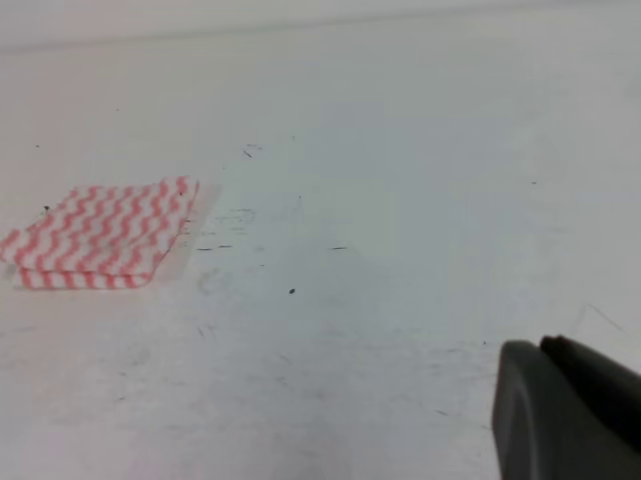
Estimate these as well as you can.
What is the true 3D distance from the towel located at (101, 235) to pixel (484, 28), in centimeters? 44.0 cm
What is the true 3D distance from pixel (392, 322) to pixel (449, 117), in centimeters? 23.2 cm
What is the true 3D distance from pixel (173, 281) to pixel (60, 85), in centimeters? 40.1 cm
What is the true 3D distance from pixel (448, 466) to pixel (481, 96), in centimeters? 34.8 cm
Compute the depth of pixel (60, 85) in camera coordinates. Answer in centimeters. 65.8 cm
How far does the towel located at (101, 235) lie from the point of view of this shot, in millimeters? 400 mm
